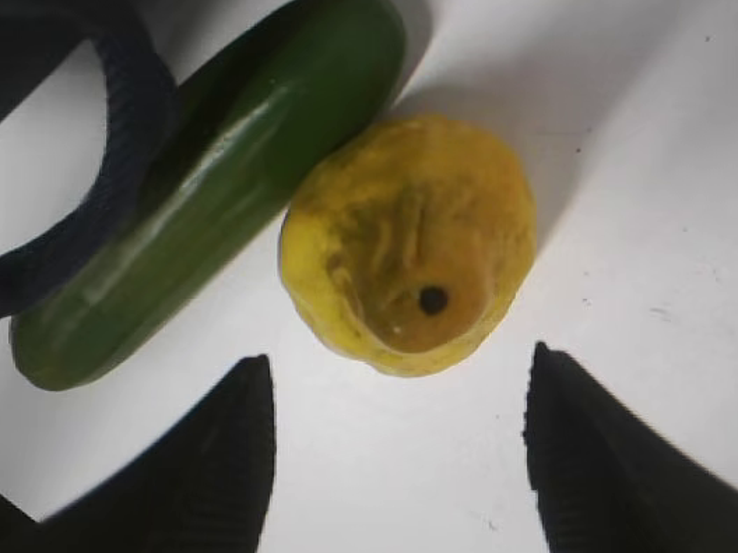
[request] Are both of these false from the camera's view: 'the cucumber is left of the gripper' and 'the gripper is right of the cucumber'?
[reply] no
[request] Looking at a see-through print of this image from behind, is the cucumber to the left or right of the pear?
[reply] right
